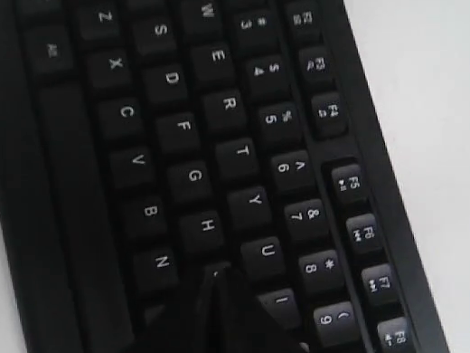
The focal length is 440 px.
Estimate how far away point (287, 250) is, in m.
0.161
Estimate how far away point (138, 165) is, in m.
0.161
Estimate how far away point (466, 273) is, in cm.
18.6
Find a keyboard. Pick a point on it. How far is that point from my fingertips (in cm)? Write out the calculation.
Where the fingertips would meet: pixel (214, 324), depth ~ 12.0 cm
Keyboard: pixel (173, 138), depth ~ 16.3 cm
Forward = object depth - fingertip depth = 16.3 - 12.0 = 4.3 cm
Right of the fingertips ~ -1.4 cm
Down from the fingertips ~ -5.6 cm
Total distance = sqrt(forward**2 + right**2 + down**2) = sqrt(4.3**2 + (-1.4)**2 + (-5.6)**2) = 7.2 cm
